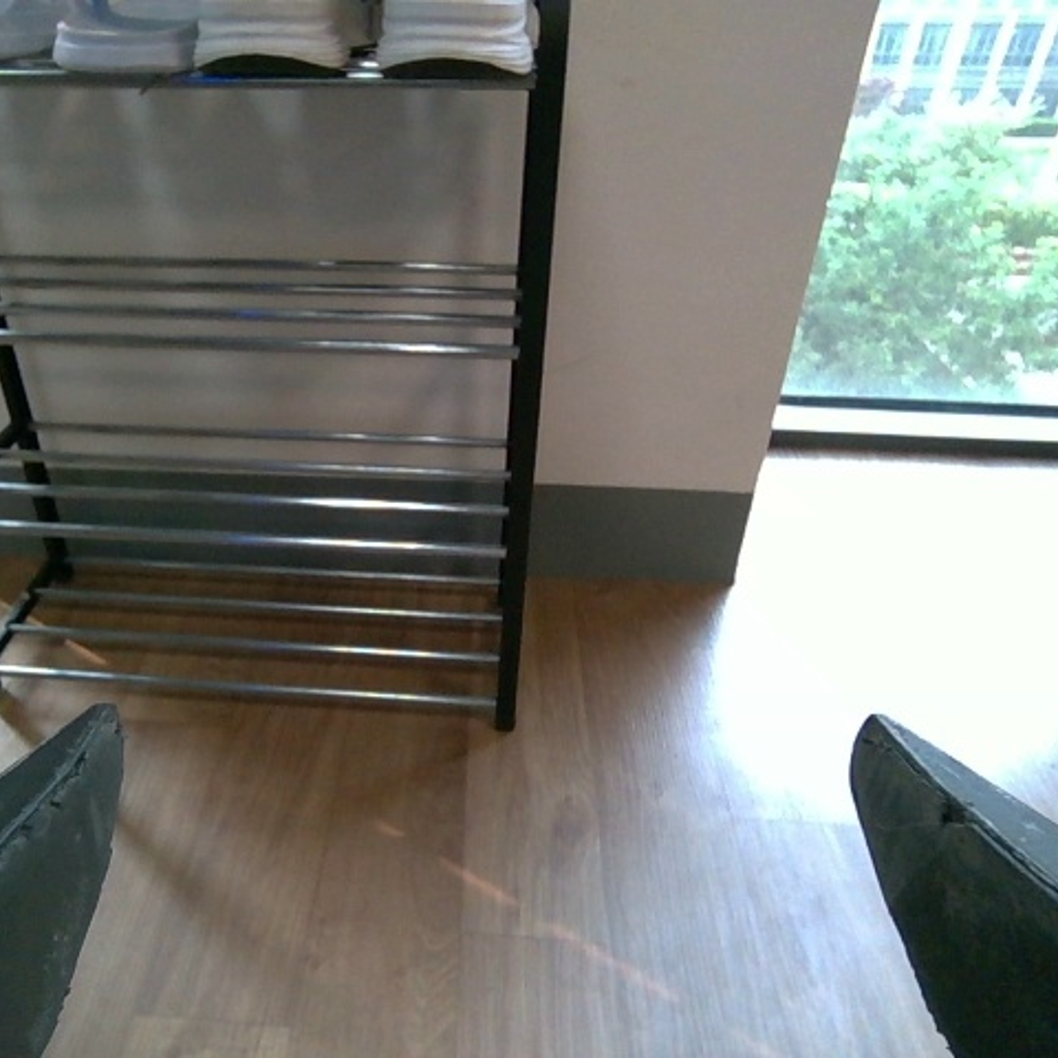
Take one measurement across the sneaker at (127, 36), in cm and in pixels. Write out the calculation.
Actual span ≈ 8.3 cm
Endpoints: (58, 36), (197, 36)
Span in pixels = 197 − 58 = 139 px
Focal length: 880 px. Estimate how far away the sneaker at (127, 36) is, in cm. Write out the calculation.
Depth = focal length × actual span / span in pixels = 880 × 8.3 / 139 = 52.5 cm
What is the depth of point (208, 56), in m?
0.510
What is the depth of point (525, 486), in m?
0.717
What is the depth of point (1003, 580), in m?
1.011
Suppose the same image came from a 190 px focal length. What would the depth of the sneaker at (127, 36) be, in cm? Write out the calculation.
Depth = focal length × actual span / span in pixels = 190 × 8.3 / 139 = 11.3 cm
